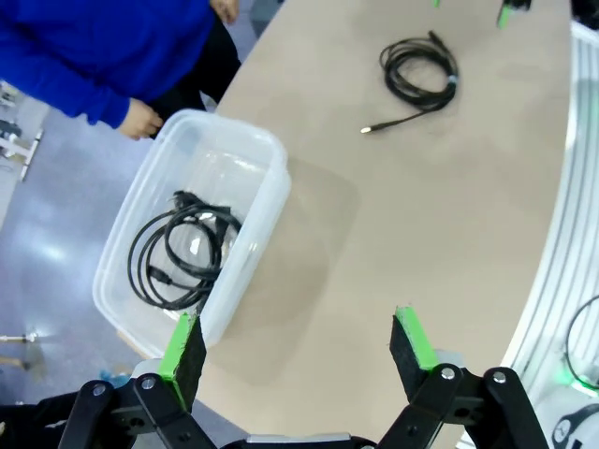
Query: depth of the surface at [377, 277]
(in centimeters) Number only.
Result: 46
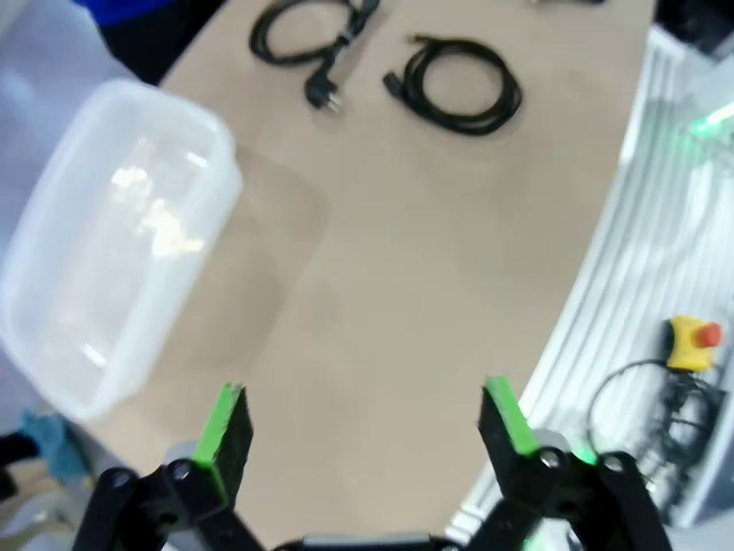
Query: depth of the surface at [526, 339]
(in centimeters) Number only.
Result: 43
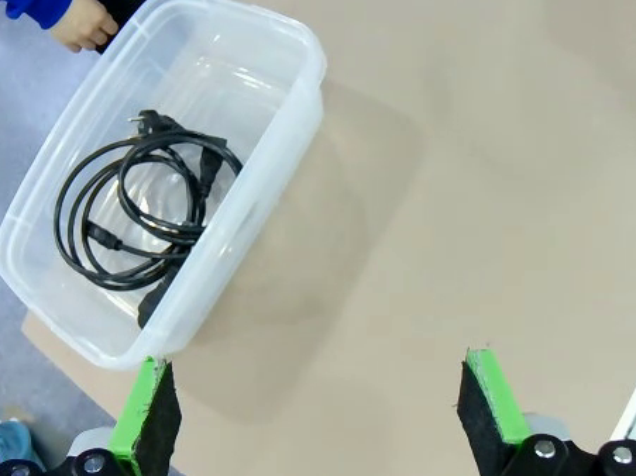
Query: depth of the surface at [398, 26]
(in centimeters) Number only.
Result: 52
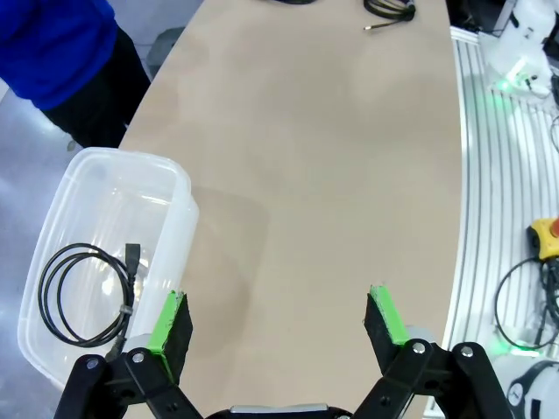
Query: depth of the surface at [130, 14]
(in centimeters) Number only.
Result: 211
